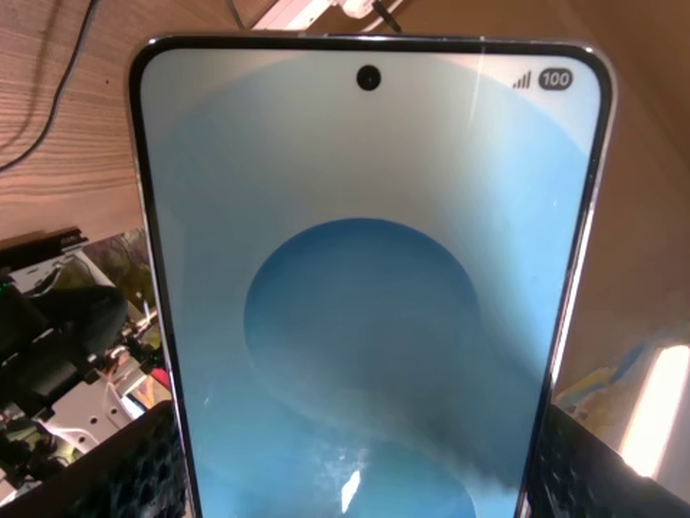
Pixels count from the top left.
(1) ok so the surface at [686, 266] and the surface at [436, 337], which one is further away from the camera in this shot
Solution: It's the surface at [686, 266].
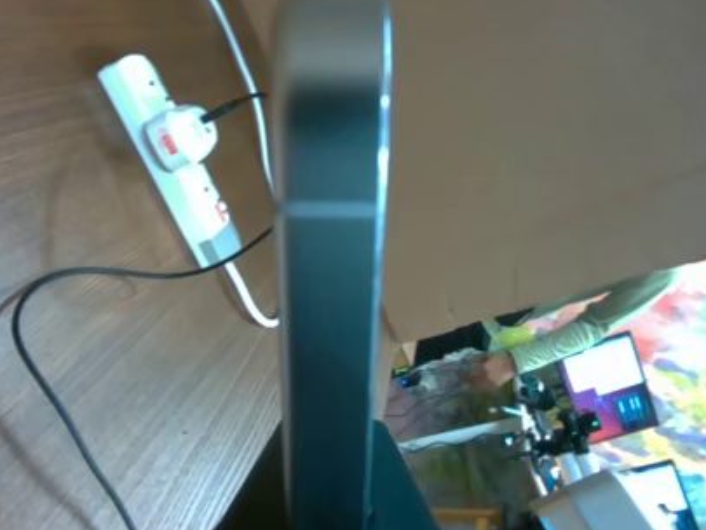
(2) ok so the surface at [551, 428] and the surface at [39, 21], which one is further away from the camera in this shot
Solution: It's the surface at [551, 428].
